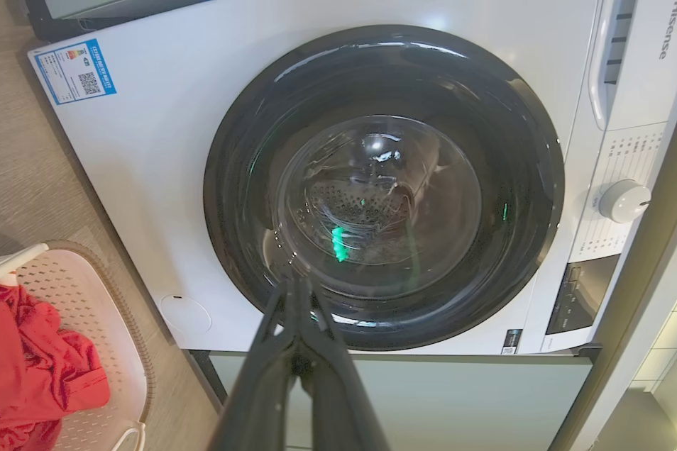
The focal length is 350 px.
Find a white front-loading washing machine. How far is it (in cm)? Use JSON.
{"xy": [397, 147], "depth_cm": 44.9}
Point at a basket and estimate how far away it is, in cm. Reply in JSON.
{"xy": [63, 277], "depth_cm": 43.0}
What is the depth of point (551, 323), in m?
0.557
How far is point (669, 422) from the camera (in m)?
1.164
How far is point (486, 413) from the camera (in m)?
0.736
